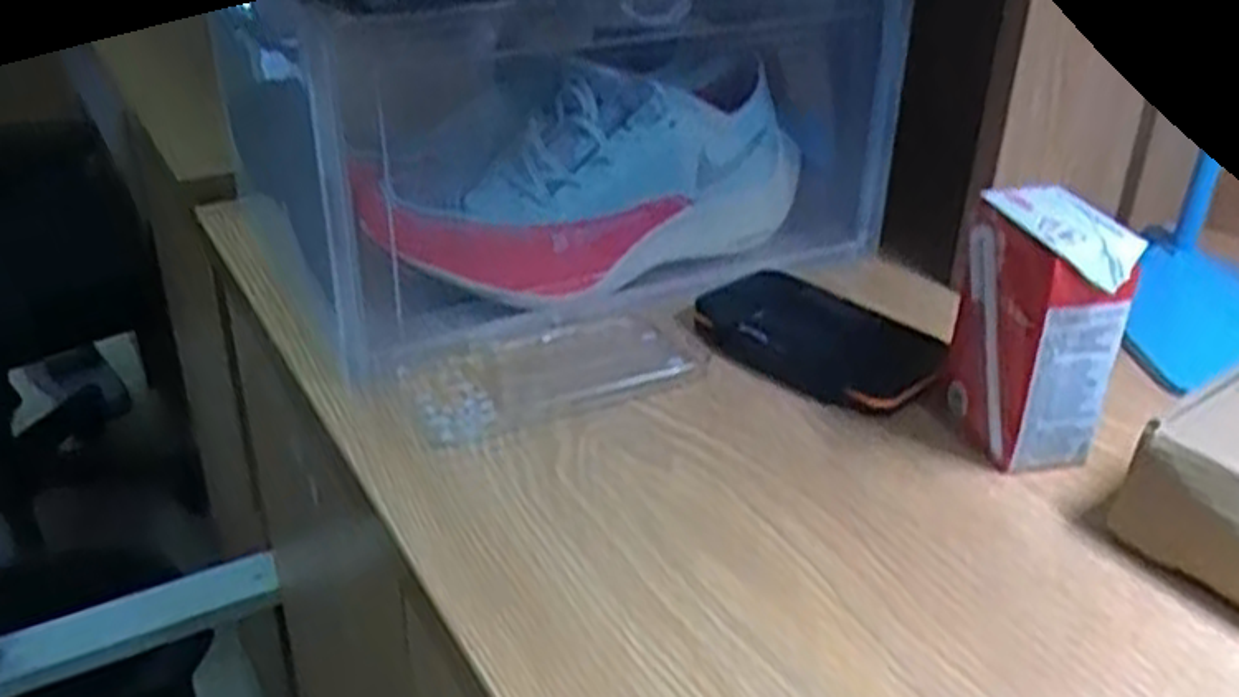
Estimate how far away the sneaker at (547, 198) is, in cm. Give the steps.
Edge pixels: (371, 241), (778, 116)
Physical size across the line of sight ≈ 23.4 cm
Size in the image = sqrt((778 - 371)^2 + (241 - 116)^2) = 426 px
Focal length ≈ 1070 px
Depth = focal length * physical size / size in the image = 1070 * 23.4 / 426 = 58.8 cm
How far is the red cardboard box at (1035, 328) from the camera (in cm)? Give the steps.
Edge pixels: (1071, 192), (1001, 470)
Physical size across the line of sight ≈ 12.4 cm
Size in the image = sqrt((1071 - 1001)^2 + (470 - 192)^2) = 287 px
Depth = focal length * physical size / size in the image = 1070 * 12.4 / 287 = 46.2 cm
